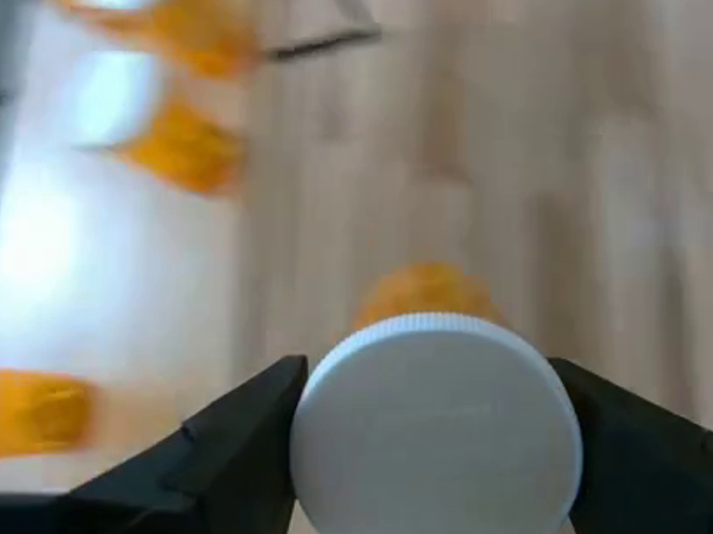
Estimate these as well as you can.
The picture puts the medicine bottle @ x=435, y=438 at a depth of 8.5 centimeters.
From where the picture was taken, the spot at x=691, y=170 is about 32.6 centimeters away.
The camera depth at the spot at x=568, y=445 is 8.3 centimeters.
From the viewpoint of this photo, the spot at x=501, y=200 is 37.4 centimeters away.
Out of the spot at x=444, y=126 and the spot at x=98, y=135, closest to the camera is the spot at x=98, y=135.
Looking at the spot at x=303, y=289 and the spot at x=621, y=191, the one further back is the spot at x=303, y=289.
